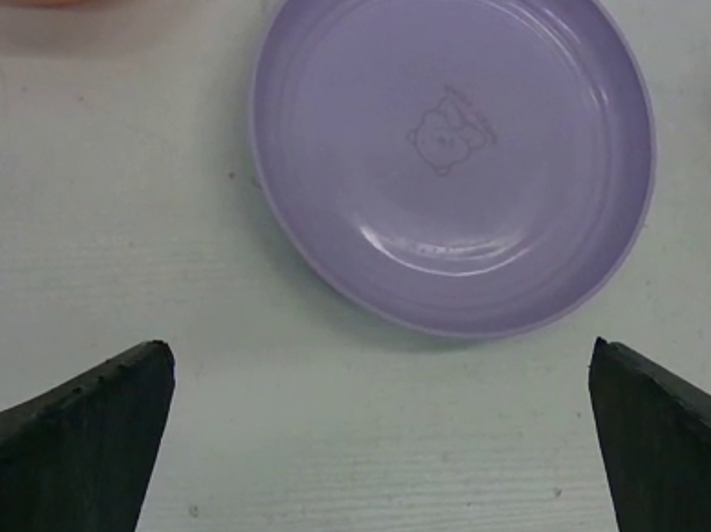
### Do we move right or left to line up with the lavender plate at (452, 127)?
right

